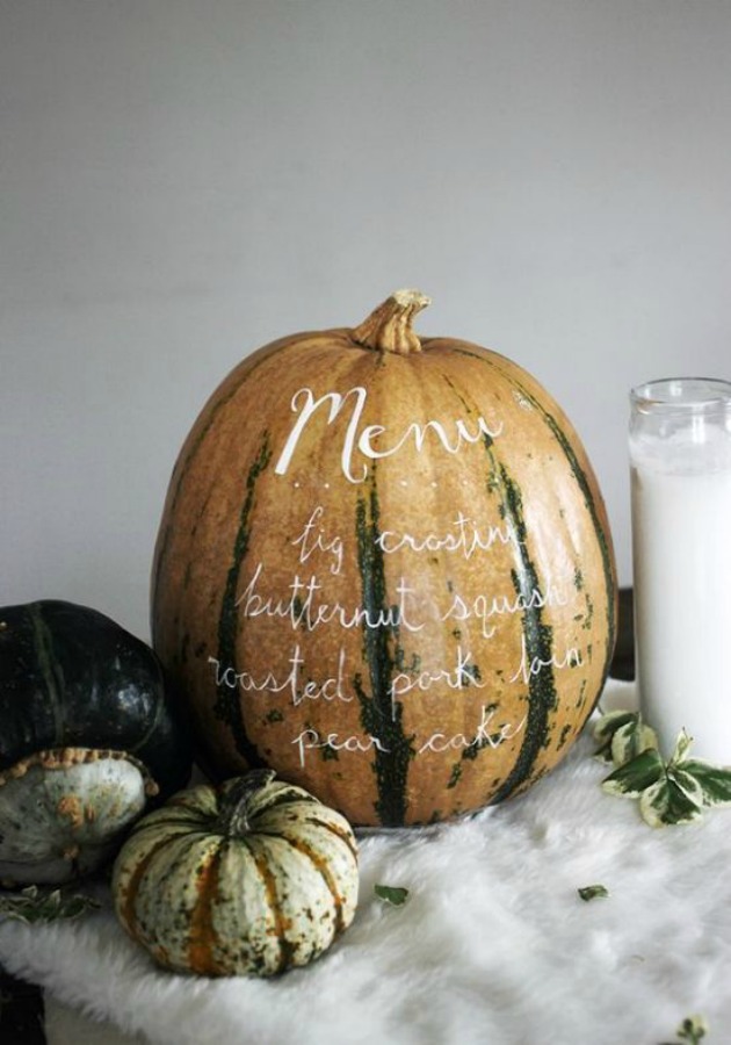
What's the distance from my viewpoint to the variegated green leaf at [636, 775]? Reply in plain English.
The variegated green leaf at [636, 775] lies at roughly 109.7 cm from the camera.
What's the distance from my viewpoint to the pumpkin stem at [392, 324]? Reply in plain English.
The pumpkin stem at [392, 324] lies at roughly 106.4 cm from the camera.
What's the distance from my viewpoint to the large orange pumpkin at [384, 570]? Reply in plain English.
The large orange pumpkin at [384, 570] lies at roughly 100.5 cm from the camera.
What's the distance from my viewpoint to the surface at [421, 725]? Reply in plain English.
The surface at [421, 725] lies at roughly 101.7 cm from the camera.
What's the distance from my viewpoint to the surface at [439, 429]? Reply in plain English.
The surface at [439, 429] lies at roughly 102.1 cm from the camera.
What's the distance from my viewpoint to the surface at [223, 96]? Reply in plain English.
The surface at [223, 96] lies at roughly 152.1 cm from the camera.
